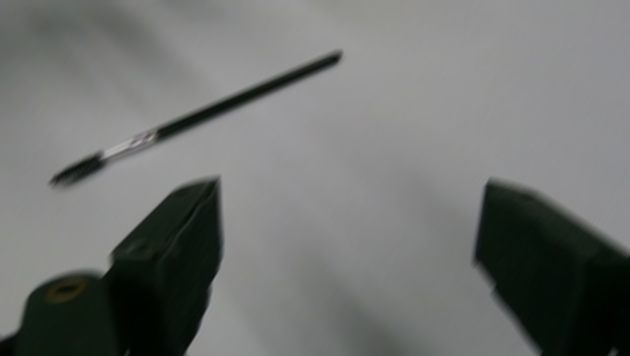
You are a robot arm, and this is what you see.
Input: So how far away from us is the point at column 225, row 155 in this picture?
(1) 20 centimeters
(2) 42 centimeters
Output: 1
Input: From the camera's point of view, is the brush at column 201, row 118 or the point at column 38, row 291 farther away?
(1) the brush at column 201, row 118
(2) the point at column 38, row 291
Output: 1
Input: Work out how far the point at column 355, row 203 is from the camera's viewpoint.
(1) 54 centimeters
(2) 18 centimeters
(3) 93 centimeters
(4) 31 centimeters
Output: 2
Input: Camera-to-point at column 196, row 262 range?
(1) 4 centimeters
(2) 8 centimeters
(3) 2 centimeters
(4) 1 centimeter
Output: 2
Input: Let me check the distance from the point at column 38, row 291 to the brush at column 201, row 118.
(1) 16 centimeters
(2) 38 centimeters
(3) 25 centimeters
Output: 1
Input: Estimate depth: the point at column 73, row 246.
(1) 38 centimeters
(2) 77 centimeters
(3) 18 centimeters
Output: 3
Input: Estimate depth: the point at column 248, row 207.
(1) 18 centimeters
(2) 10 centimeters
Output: 1
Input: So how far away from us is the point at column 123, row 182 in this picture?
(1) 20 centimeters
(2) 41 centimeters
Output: 1
